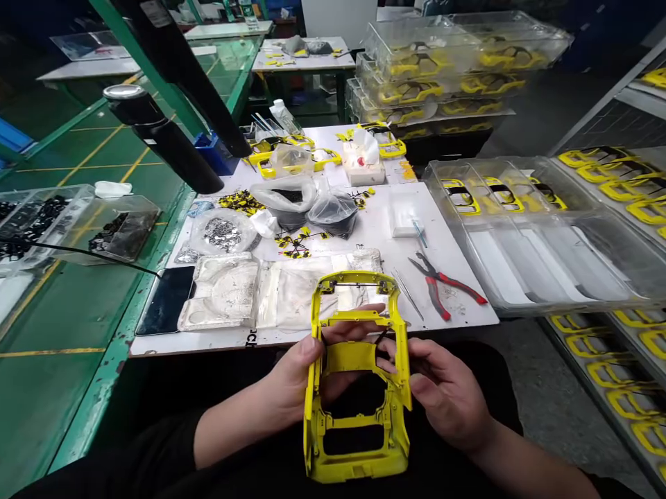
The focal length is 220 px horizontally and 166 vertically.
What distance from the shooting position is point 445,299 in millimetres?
380

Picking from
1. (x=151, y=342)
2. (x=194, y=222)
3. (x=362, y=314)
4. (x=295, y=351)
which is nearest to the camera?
(x=295, y=351)

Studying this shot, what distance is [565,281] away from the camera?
0.520m

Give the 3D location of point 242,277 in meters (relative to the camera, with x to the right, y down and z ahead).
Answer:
(-0.161, 0.068, 0.398)

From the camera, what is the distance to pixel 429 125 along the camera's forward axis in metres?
0.978

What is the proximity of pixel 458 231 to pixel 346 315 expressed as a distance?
0.483 m

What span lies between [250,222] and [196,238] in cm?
12.3

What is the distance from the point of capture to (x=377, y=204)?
1.734ft

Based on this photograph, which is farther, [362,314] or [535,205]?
[535,205]

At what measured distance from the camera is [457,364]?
22.4 cm

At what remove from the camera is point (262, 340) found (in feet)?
1.188

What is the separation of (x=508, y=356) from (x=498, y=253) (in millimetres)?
798

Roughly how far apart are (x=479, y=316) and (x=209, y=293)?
0.455m

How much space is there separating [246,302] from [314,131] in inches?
119.69

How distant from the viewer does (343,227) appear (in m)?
0.462

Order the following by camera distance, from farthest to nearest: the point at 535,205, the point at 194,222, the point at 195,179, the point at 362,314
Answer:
the point at 535,205 > the point at 195,179 > the point at 194,222 > the point at 362,314

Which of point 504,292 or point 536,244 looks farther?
point 536,244

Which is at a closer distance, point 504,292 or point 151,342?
point 151,342

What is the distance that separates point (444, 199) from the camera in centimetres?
62.5

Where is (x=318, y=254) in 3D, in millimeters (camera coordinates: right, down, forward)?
(-29, 14, 453)

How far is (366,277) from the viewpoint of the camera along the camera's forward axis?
24.5 cm

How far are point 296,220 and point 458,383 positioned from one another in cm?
43.2

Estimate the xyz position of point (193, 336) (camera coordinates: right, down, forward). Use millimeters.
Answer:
(-233, 195, 378)
